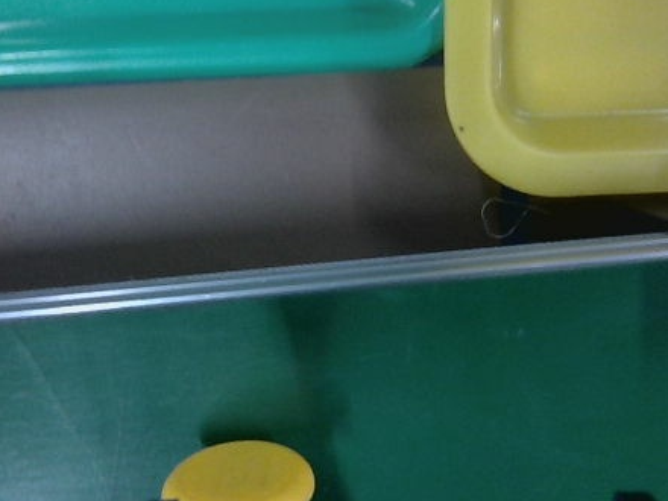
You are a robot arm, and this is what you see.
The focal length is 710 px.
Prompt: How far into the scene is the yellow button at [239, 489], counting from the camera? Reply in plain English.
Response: It's about 19.2 centimeters away.

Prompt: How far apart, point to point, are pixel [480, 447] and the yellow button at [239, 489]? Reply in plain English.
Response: About 6.9 centimeters, straight-line.

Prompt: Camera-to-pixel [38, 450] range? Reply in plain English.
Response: About 19.8 centimeters.

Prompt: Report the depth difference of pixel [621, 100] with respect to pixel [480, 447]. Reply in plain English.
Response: That's about 4.8 centimeters.

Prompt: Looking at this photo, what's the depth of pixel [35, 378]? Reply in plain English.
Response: That's 19.3 centimeters.

